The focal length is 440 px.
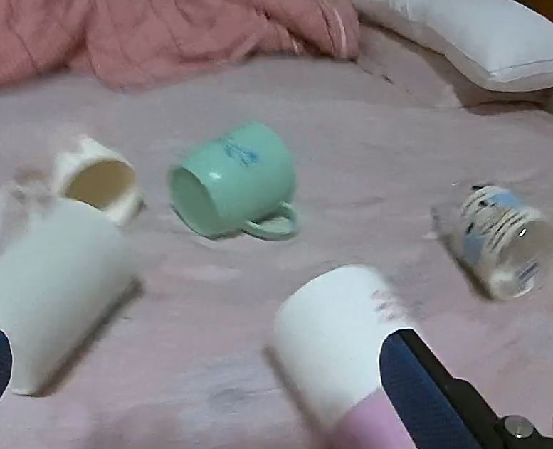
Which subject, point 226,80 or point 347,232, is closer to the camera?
point 347,232

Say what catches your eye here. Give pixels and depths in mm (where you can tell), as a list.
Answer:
- clear glass (504,241)
- white-and-pink mug (344,355): 199 mm
- small cream cup (99,184): 379 mm
- green mug (234,181): 366 mm
- white mug (53,291): 218 mm

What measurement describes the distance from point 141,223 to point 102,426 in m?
0.224

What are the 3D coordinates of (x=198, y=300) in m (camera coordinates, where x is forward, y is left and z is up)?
(0.316, 0.057, -0.056)

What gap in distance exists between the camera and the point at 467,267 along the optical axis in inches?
15.10

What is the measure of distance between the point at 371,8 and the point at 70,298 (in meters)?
1.148

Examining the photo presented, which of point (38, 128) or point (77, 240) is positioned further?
point (38, 128)

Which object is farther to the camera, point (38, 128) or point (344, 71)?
point (344, 71)

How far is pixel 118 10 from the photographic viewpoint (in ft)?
2.849

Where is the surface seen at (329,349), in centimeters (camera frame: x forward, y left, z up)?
(20.4, -2.7, -6.0)

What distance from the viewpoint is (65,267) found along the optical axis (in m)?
0.230

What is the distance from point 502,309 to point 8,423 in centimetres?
36.8

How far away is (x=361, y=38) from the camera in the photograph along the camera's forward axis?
1168mm

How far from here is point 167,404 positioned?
23.1 cm

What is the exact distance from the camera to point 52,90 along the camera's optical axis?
2.500 feet

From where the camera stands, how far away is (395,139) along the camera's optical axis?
66.0 centimetres

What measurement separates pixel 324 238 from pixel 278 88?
50.4 cm

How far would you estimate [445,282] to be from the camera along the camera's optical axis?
36.2cm
